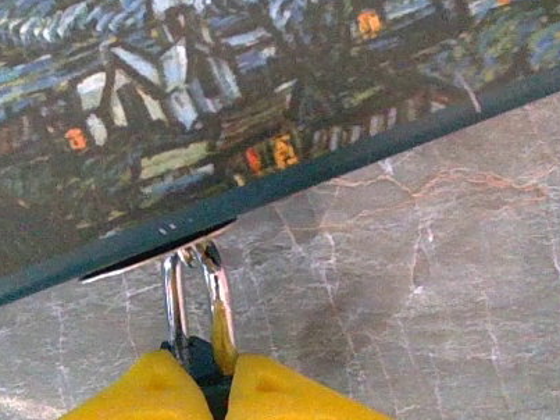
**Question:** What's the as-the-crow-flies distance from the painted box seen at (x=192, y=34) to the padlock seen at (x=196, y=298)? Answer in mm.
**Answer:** 90

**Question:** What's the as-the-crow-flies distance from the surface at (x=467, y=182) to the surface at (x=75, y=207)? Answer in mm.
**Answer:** 105

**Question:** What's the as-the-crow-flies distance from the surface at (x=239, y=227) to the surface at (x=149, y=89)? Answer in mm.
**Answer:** 81

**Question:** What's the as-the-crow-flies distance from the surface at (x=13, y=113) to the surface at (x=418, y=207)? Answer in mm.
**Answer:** 103

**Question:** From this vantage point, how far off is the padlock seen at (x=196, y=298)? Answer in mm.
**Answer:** 136

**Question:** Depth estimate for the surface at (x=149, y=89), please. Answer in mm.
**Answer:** 57

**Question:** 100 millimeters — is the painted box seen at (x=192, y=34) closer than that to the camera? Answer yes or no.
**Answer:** yes

